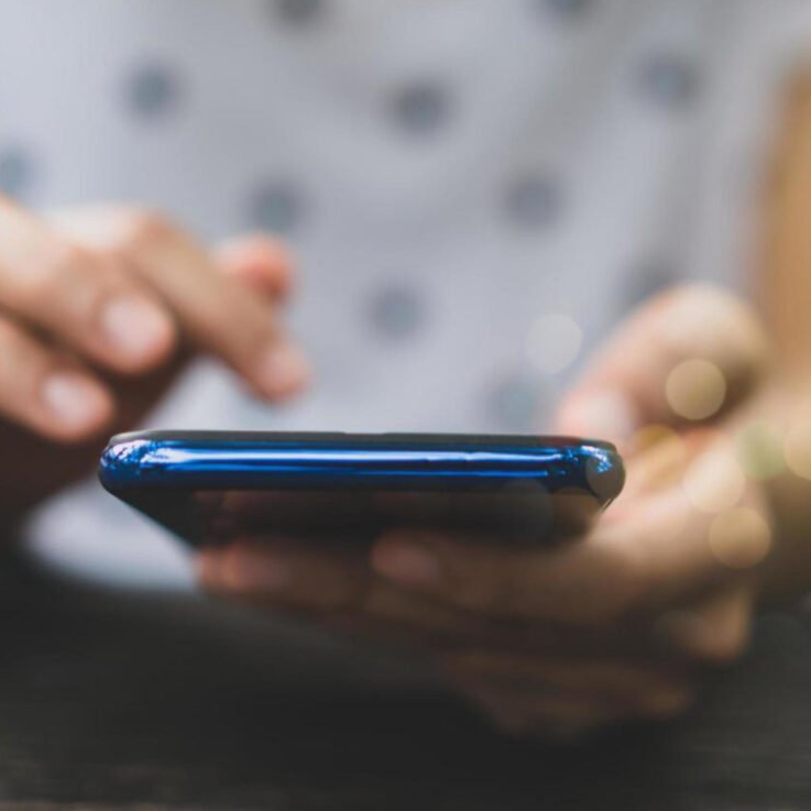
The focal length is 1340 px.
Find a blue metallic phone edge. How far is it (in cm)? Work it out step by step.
Pixel: (357, 460)
Edge pixels: (103, 460), (623, 464)
Apparent size = √((623 − 103)² + (464 − 460)²) = 520 px
True size ≈ 7.3 cm
Distance from the camera = focal length × true size / apparent size = 1340 × 7.3 / 520 = 18.8 cm
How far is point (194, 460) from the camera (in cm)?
19.0
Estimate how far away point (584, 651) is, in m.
0.278
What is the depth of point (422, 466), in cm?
18.7
